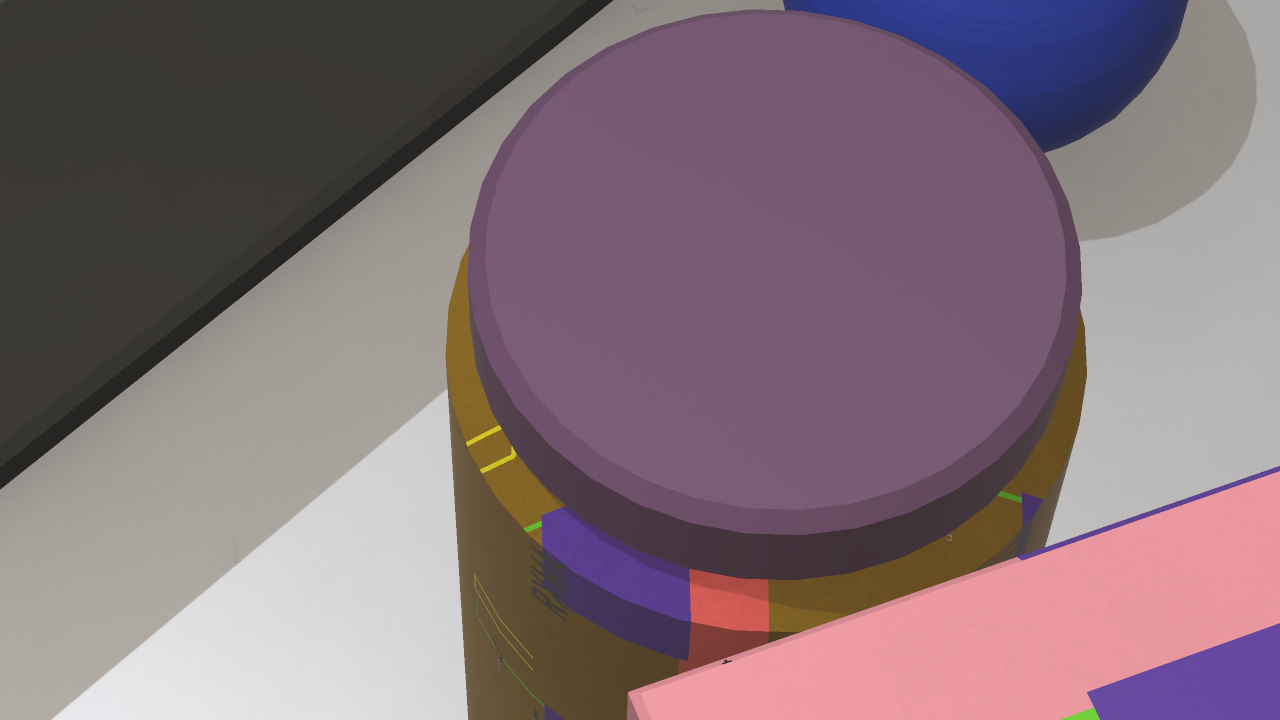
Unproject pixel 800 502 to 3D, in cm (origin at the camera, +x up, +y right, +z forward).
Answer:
(-1.5, 1.7, 35.7)

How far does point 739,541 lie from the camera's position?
359mm

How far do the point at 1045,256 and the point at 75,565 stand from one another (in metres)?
0.20

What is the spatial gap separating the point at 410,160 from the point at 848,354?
7.82 inches

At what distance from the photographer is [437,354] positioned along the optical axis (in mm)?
537

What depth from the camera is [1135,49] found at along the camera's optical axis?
20.40 inches

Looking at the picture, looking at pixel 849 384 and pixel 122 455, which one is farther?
pixel 122 455

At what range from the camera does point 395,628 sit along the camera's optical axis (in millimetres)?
513

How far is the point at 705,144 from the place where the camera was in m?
0.38

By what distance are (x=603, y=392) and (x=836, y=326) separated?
0.088 feet

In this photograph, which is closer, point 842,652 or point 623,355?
point 842,652

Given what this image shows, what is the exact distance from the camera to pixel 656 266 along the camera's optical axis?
14.62 inches

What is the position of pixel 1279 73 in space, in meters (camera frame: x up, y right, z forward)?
(0.049, 0.108, 0.568)

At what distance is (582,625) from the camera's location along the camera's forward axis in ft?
1.26

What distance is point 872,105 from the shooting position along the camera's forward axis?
0.38 metres

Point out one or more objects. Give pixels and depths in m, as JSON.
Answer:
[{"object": "jar", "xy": [748, 354], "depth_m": 0.366}]

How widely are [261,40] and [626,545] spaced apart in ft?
0.68

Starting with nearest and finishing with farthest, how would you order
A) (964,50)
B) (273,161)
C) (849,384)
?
(849,384) < (964,50) < (273,161)
